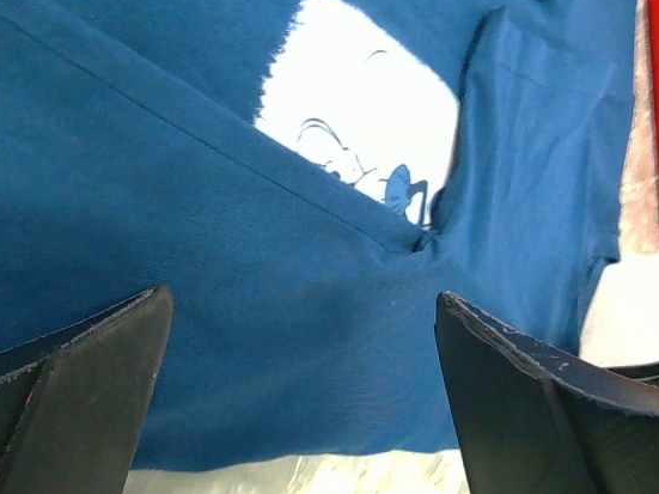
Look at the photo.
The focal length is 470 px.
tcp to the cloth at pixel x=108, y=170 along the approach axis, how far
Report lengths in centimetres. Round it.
2 cm.
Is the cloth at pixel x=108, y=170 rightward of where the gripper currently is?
No.
